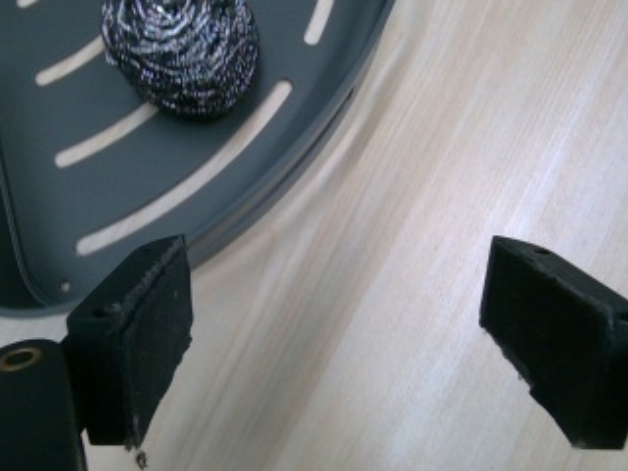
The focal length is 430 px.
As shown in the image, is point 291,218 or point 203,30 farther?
point 291,218

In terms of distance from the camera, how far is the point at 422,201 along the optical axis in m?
0.190

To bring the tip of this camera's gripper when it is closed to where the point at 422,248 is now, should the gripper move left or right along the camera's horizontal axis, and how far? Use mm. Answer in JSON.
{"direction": "right", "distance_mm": 41}

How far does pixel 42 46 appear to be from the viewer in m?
0.191

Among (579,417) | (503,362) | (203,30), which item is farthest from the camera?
(503,362)

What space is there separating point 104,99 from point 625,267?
0.798ft

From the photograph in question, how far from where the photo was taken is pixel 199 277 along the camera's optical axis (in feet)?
0.584

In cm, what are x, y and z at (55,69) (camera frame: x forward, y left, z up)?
(19.0, 11.8, 7.6)

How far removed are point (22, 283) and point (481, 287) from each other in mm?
189

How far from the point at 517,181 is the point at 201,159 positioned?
5.57 inches

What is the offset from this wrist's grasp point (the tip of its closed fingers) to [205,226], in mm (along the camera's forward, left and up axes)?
(29, 43, 11)

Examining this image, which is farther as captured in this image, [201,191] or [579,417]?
[201,191]

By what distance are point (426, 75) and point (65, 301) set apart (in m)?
0.187

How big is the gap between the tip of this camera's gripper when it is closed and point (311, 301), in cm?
6.9

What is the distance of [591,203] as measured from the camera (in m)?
0.195

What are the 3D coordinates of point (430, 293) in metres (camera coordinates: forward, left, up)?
(0.183, -0.050, -0.025)

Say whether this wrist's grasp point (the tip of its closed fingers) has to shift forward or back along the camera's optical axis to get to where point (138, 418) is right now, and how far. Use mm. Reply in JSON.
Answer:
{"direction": "back", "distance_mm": 45}

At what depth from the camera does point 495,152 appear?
196mm

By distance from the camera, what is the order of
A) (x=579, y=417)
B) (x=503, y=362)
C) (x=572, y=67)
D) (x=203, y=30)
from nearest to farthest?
(x=579, y=417), (x=203, y=30), (x=503, y=362), (x=572, y=67)

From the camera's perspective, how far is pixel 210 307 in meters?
0.176

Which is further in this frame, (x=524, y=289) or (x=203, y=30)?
(x=203, y=30)

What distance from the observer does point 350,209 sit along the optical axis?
0.187m

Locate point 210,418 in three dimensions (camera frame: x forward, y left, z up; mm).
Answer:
(169, 41, -74)

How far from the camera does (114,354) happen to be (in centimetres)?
6.4

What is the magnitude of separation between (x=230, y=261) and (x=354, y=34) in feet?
0.395

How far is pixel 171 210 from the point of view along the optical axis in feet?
0.595

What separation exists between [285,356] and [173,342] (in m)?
0.094
